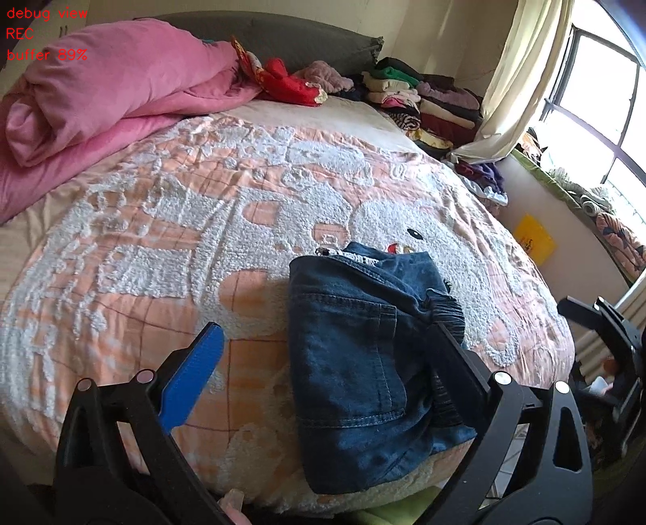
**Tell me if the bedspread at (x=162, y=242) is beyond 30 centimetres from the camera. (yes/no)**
No

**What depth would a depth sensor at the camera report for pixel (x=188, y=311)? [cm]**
19.3 centimetres

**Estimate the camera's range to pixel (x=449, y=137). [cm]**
153.0 centimetres

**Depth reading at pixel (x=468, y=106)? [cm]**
142.1 centimetres

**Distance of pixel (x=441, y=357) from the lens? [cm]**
9.0 centimetres

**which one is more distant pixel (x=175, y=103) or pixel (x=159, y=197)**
Pixel (x=175, y=103)

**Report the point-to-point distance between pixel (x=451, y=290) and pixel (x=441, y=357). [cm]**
24.3 centimetres

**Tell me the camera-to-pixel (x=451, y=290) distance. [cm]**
30.0 centimetres

